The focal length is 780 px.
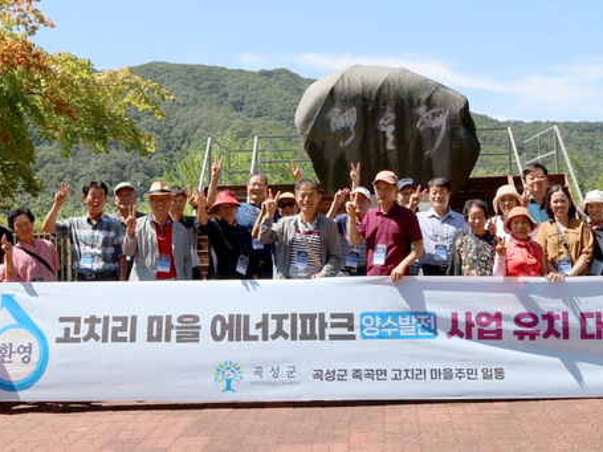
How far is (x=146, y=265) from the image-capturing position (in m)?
6.53

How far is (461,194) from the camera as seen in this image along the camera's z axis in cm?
1273

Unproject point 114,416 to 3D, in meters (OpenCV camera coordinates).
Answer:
(-1.35, 1.39, 5.78)

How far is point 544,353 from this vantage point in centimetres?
586

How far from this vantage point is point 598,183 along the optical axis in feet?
153

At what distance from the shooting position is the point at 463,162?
1196 cm

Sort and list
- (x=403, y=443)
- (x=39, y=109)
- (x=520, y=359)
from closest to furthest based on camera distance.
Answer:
(x=403, y=443), (x=520, y=359), (x=39, y=109)

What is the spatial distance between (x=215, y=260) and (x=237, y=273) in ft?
0.77

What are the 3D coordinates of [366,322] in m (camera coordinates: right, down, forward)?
(0.50, 0.74, 5.97)

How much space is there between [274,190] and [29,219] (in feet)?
25.3

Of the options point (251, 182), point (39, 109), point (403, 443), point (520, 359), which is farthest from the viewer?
point (39, 109)

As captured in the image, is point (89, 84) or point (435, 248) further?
point (89, 84)

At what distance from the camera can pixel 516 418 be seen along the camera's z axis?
5.27 m

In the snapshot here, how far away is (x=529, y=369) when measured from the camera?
5.83 metres

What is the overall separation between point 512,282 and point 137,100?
1455cm

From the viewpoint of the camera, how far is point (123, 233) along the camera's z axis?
6.75 metres

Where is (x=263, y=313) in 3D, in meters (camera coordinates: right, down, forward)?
(-0.29, 0.67, 6.04)

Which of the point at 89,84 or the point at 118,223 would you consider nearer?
the point at 118,223

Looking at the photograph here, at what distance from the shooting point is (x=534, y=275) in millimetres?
6005

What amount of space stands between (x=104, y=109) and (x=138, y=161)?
54263 mm

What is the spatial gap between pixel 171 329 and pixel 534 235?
3092mm

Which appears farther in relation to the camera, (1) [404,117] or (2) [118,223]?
(1) [404,117]

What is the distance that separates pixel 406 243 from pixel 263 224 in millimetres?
1164
